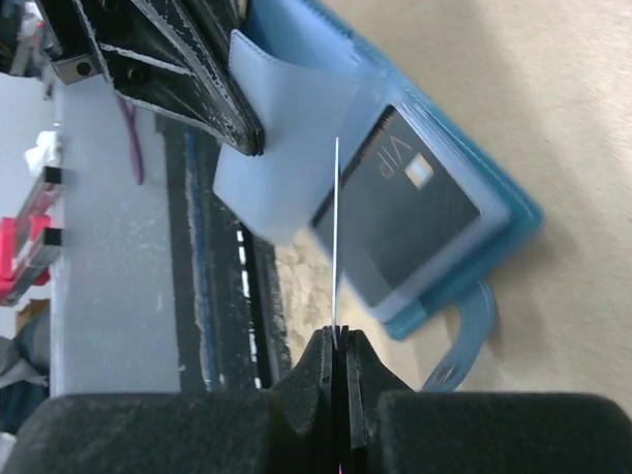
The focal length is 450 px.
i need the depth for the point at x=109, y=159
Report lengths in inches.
roughly 23.2 in
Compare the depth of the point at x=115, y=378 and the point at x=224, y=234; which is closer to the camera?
the point at x=224, y=234
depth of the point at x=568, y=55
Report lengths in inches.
roughly 6.6 in
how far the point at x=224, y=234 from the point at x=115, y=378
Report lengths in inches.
roughly 10.7 in
